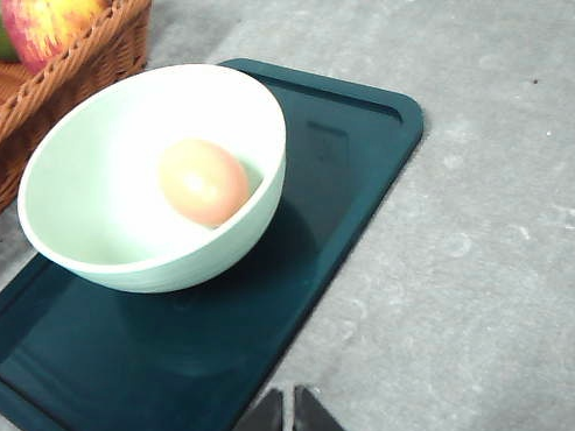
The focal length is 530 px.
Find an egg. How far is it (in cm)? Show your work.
Location: (205, 182)
Edge pixels: (173, 208), (229, 153)
Apparent span = √((229 - 173)² + (208 - 153)²) = 78 px
True span ≈ 4.0 cm
Distance = focal length × true span / apparent span = 530 × 4.0 / 78 = 27.2 cm
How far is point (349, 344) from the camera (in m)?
0.249
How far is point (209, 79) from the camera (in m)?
0.280
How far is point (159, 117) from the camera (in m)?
0.295
